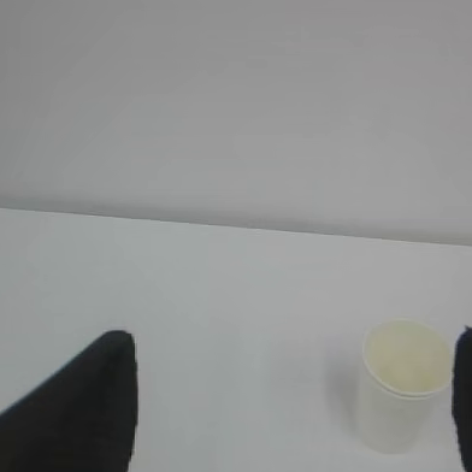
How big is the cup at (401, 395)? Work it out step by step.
Physical span ≈ 10.3 cm
Endpoints: (394, 452), (412, 321)
Apparent span = √((412 − 394)² + (452 − 321)²) = 132 px
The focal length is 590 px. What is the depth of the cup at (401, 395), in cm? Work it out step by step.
Distance = focal length × physical span ÷ apparent span = 590 × 10.3 ÷ 132 = 46.0 cm
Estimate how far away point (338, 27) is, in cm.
52.5
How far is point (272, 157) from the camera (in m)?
0.630
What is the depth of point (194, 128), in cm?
60.1
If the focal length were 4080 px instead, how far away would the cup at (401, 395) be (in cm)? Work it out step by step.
Distance = focal length × physical span ÷ apparent span = 4080 × 10.3 ÷ 132 = 318.4 cm
